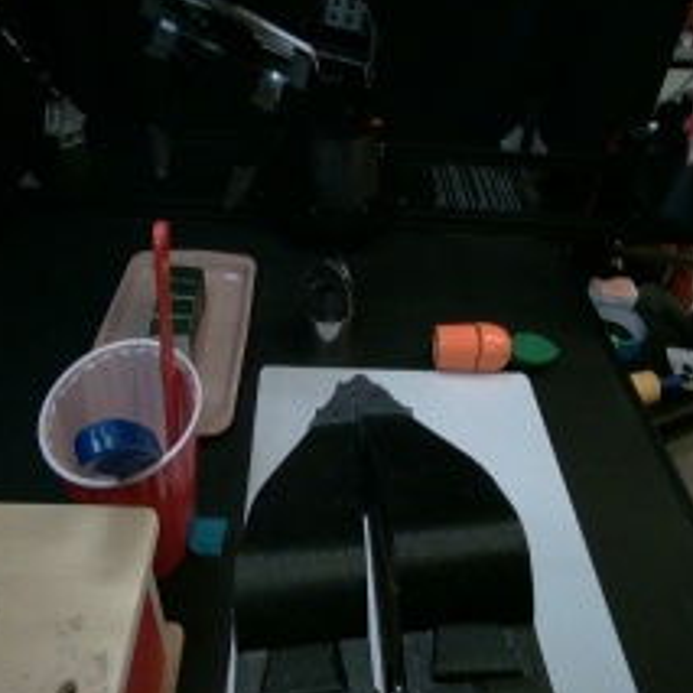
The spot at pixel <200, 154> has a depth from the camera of 30.6 in.
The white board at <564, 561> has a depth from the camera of 15.7 in.
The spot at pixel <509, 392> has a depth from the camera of 20.0 in.
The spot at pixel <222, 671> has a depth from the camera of 13.4 in.
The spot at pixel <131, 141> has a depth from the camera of 31.2 in.
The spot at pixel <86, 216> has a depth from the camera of 25.9 in.
